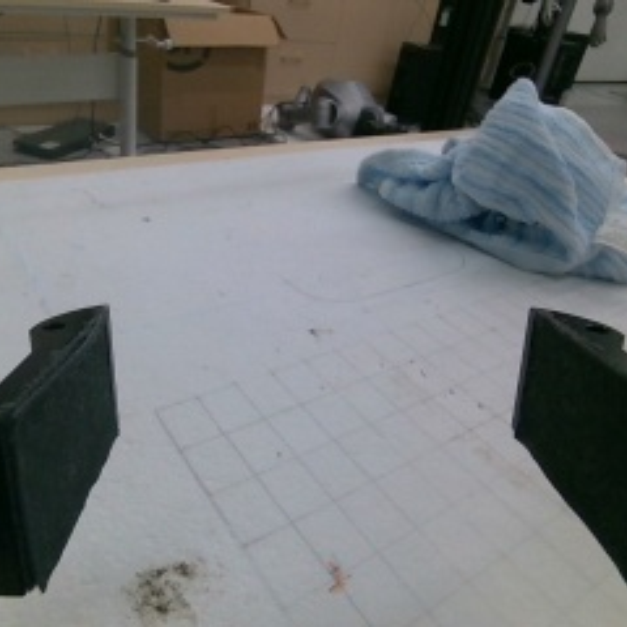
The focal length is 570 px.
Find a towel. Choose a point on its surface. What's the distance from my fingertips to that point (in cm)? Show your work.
Where the fingertips would meet: pixel (309, 351), depth: about 11.4 cm
Towel: pixel (523, 189), depth: about 37.3 cm
Ahead = object depth - fingertip depth = 37.3 - 11.4 = 25.9 cm
Right of the fingertips: about 16.3 cm
Down from the fingertips: about -9.0 cm
Straight-line distance = sqrt(ahead^2 + right^2 + down^2) = sqrt(25.9^2 + 16.3^2 + (-9.0)^2) = 31.9 cm
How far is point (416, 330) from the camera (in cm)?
31.4
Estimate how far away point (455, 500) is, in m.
0.22
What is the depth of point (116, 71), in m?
1.91
